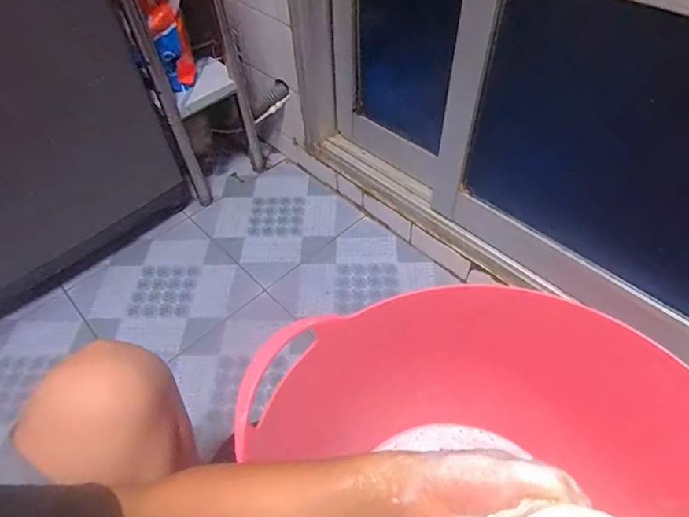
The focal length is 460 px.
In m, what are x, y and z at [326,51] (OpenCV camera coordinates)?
(-0.038, -0.426, 0.941)

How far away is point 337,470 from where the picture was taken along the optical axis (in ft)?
1.113

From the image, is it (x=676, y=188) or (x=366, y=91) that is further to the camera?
(x=366, y=91)

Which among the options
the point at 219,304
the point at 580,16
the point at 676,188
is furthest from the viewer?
the point at 219,304

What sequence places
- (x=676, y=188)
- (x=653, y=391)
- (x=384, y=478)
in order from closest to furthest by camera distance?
(x=384, y=478)
(x=653, y=391)
(x=676, y=188)

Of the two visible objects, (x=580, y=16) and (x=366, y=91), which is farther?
(x=366, y=91)

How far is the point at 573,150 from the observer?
0.691 meters

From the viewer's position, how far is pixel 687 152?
25.09 inches

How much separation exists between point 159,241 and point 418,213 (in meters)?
0.574

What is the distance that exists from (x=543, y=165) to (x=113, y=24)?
0.773 m

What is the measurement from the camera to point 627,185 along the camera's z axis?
689mm

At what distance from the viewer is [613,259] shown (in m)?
0.733

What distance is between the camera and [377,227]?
3.407 feet

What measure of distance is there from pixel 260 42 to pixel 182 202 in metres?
0.399

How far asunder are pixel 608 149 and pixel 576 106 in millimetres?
83

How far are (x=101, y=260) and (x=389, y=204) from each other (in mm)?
638

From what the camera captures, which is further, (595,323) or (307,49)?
(307,49)

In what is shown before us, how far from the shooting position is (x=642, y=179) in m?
0.678

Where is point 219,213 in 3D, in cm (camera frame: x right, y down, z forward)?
(-29.4, -10.6, 108.5)

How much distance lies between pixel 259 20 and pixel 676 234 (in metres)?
0.860

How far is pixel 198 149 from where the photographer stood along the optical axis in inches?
46.98

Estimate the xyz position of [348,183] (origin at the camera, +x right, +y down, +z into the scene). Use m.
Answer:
(0.010, -0.174, 1.068)

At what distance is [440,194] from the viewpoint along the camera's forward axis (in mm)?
865
